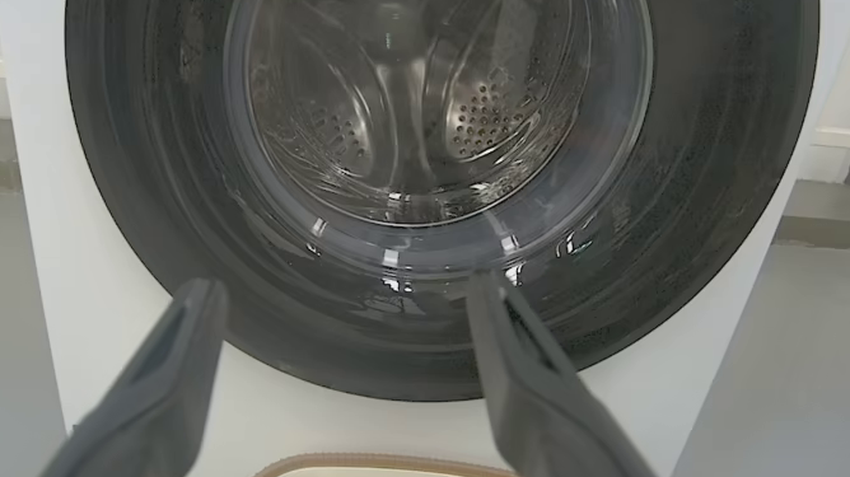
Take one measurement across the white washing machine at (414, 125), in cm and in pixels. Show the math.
Actual size: about 51.1 cm
Endpoints: (15, 125), (803, 125)
Apparent size = 803 - 15 = 788 px
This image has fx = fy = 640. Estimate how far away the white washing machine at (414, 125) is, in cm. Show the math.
Distance from the camera = focal length * actual size / apparent size = 640 * 51.1 / 788 = 41.5 cm
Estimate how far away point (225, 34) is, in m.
0.415
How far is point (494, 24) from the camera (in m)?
0.440
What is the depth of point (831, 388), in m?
0.862
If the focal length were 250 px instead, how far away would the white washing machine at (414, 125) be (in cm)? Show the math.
Distance from the camera = focal length * actual size / apparent size = 250 * 51.1 / 788 = 16.2 cm
